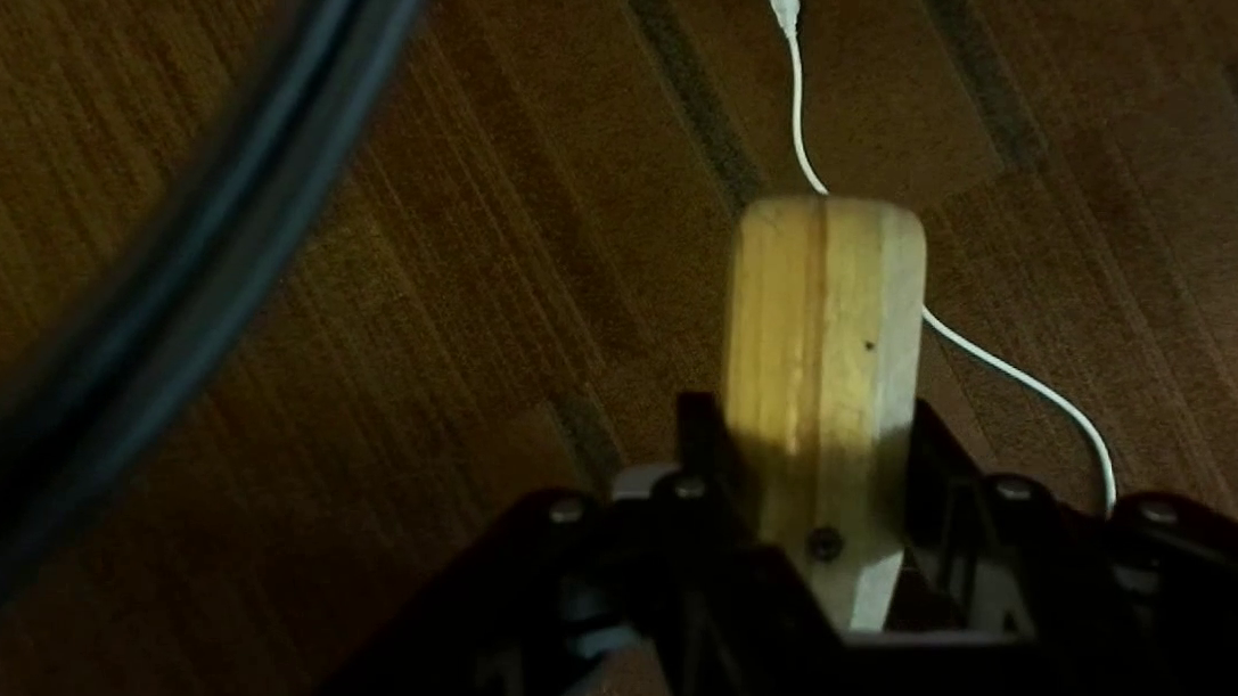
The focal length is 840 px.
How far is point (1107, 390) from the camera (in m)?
1.034
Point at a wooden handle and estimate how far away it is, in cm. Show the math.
Location: (825, 322)
Edges: (724, 405), (911, 419)
Size in pixels = sqrt((911 - 724)^2 + (419 - 405)^2) = 188 px
Real size ≈ 3.3 cm
Distance = focal length * real size / size in pixels = 840 * 3.3 / 188 = 14.7 cm
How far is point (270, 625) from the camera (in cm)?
100.5
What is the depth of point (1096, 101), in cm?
101.9
